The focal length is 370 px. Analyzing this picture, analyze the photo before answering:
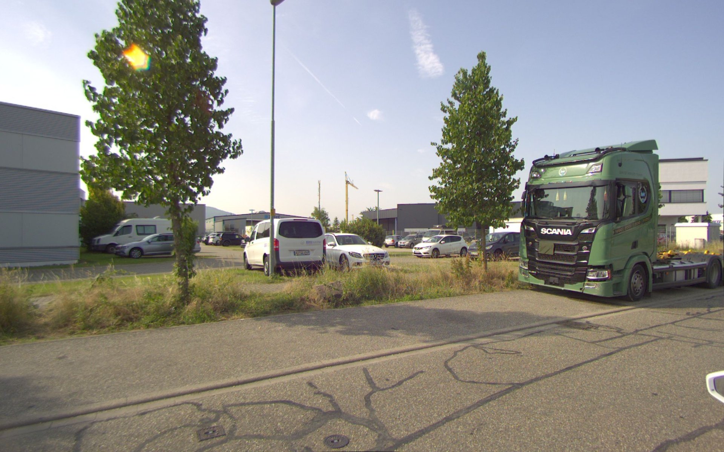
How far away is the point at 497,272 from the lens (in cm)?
1111

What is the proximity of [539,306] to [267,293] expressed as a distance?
578 cm

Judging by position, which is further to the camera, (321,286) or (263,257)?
(263,257)

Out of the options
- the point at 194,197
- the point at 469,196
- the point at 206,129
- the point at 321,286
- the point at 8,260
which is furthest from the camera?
the point at 8,260

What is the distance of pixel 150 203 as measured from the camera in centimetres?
630

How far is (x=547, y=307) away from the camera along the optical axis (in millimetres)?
7685

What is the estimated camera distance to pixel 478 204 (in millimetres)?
10693

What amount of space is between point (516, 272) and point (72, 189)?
64.7 ft

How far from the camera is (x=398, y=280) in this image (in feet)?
30.3

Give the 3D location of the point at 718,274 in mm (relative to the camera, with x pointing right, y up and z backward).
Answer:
(11350, -1428, -11924)

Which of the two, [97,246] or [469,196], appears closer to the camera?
[469,196]

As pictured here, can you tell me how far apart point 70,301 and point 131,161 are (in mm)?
2468

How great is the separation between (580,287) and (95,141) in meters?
10.2

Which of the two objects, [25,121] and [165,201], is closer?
[165,201]

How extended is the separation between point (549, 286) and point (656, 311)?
2.63 metres

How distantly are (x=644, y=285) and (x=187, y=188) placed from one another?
35.0ft

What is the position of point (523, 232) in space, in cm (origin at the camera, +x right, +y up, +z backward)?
(431, -9, -1010)

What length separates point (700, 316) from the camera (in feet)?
22.9

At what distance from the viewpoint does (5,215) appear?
52.5 feet

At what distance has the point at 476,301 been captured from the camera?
814 centimetres

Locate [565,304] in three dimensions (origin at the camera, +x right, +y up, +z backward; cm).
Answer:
(436, -158, -808)

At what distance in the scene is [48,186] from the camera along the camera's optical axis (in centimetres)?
1703

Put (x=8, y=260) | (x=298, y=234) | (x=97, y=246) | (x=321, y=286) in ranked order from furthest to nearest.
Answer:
(x=97, y=246) → (x=8, y=260) → (x=298, y=234) → (x=321, y=286)
